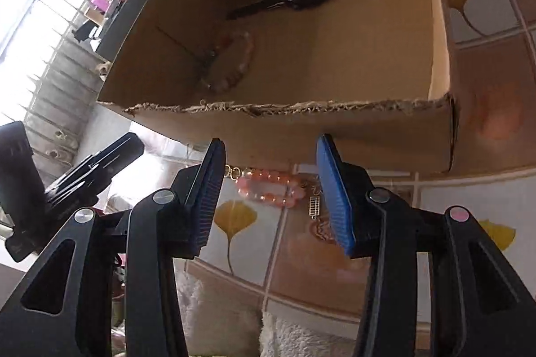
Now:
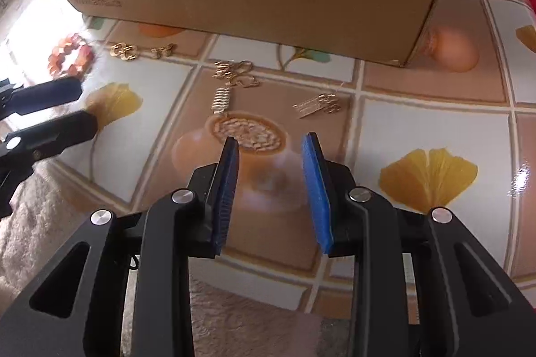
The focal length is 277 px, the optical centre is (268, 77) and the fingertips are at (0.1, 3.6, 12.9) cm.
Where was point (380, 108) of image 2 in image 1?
[434, 193]
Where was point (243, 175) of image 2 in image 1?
[338, 261]
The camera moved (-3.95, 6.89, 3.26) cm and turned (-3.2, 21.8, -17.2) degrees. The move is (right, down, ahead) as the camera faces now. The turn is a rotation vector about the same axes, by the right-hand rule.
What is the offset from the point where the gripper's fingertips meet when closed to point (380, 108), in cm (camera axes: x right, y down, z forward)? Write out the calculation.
Same point in image 1: (434, 193)
Lens distortion: too large to triangulate
Depth by eye ≈ 13.9 cm
Right of the camera ≈ 6.0 cm
Down from the camera ≈ 1.7 cm
From the fingertips = (right, down, depth) - fingertips = (6.0, 1.7, 13.9) - (0.1, 3.6, 12.9) = (5.9, -1.9, 1.0) cm
Between the fingers? no
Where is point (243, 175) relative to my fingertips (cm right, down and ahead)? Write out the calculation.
Same point in image 1: (338, 261)
Lens distortion: large, but it mostly cancels out here
Corrected for the turn = (338, 261) rotated by (3.2, -21.8, 17.2) degrees = (178, 238)
Disparity in x = 178 - 243 = -65 px
Pixels from centre = 178 - 268 = -90 px
Depth = (focal length * move right - pixels from centre * move ahead) / disparity = (277 * (-3.95) - (-90) * 3.26) / (-65) = (-1094.15 - (-293.4)) / (-65) = -800.75 / (-65) = 12.3 cm
Right of the camera ≈ -1.2 cm
Down from the camera ≈ 4.6 cm
From the fingertips = (right, down, depth) - fingertips = (-1.2, 4.6, 12.3) - (0.1, 3.6, 12.9) = (-1.3, 1.0, -0.6) cm
Between the fingers? yes
